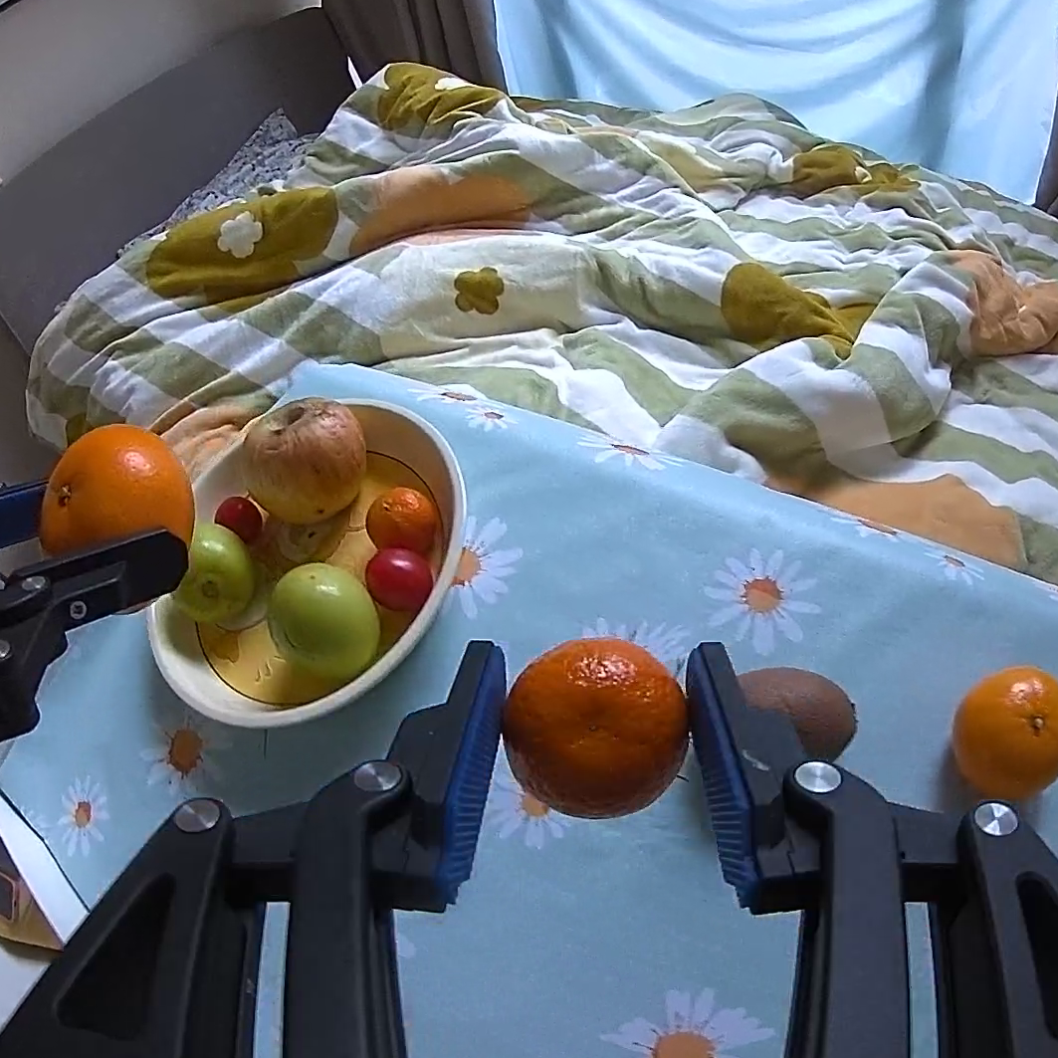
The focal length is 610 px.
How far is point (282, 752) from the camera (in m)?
0.26
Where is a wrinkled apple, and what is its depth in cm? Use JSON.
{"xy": [308, 459], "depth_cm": 28.7}
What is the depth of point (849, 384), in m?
0.50
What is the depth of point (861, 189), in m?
0.83
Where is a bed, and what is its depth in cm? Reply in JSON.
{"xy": [688, 276], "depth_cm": 67.0}
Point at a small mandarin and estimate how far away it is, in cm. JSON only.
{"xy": [400, 517], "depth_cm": 29.1}
